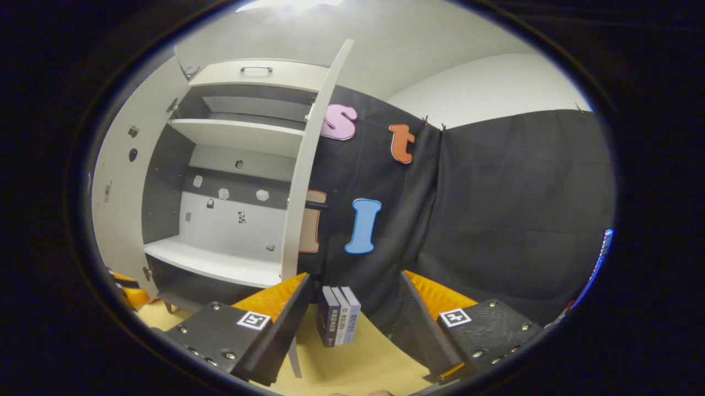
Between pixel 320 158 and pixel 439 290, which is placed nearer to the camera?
pixel 439 290

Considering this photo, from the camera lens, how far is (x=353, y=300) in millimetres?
555

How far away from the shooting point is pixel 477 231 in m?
0.652

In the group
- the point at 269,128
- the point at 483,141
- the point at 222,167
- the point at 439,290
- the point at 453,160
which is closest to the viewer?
the point at 439,290

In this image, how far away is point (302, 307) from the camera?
0.359 ft

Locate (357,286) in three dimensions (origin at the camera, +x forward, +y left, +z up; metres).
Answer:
(0.887, -0.027, -0.546)

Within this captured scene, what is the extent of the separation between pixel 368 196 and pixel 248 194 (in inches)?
21.98

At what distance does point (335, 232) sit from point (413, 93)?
1.619 meters

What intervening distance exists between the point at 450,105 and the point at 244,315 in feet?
4.906

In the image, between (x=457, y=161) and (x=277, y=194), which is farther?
(x=457, y=161)

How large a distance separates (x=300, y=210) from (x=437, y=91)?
154.2cm

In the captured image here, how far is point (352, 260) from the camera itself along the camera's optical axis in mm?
898

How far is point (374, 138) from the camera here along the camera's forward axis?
34.84 inches

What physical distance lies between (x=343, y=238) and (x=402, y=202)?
37.9 cm

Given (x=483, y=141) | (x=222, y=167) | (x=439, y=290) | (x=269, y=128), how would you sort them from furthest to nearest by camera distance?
1. (x=483, y=141)
2. (x=222, y=167)
3. (x=269, y=128)
4. (x=439, y=290)

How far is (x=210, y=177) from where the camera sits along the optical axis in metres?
0.529

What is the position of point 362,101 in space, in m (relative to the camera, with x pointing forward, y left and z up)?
(0.886, -0.058, 0.675)

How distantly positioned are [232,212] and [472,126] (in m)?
1.269

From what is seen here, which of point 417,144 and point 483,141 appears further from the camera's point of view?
point 417,144

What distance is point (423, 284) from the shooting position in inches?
4.57

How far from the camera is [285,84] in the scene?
1.262 feet

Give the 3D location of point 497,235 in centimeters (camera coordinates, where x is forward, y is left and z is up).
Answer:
(55.7, -62.3, -16.6)

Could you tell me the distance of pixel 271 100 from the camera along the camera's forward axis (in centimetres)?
46.2
